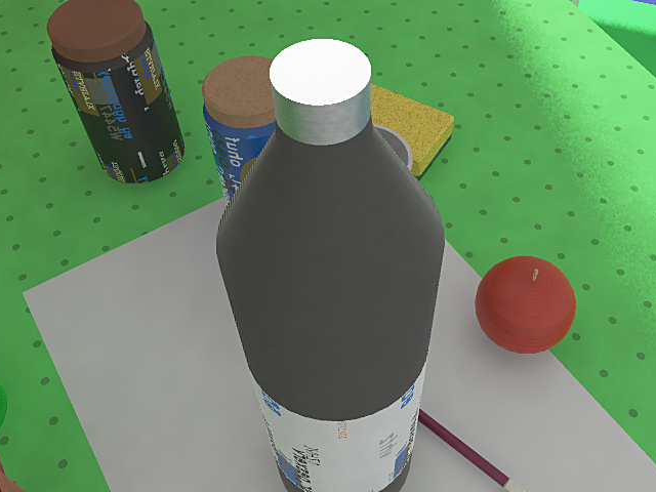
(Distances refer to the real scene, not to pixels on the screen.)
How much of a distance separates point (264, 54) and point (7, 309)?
343 millimetres

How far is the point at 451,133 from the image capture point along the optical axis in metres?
0.618

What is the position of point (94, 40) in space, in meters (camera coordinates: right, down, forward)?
(-0.162, -0.143, 0.491)

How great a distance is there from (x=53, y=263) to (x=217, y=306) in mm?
140

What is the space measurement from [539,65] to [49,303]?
0.496 meters

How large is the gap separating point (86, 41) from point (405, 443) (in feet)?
1.136

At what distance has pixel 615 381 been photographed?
0.475 metres

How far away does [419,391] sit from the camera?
338 mm

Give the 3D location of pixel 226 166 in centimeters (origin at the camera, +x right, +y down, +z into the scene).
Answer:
(-7.2, -5.6, 49.5)

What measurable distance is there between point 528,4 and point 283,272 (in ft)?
2.017

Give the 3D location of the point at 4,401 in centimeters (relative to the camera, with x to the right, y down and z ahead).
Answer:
(-22.0, 10.6, 48.3)

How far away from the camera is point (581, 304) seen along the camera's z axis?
0.513 metres

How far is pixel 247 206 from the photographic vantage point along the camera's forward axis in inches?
9.51

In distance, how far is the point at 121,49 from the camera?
19.64 inches

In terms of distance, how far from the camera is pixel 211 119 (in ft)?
1.548

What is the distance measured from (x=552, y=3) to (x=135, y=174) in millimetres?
475

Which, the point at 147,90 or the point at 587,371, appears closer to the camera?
the point at 587,371

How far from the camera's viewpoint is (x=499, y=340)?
0.465 metres

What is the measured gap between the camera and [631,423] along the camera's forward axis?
45.6 centimetres
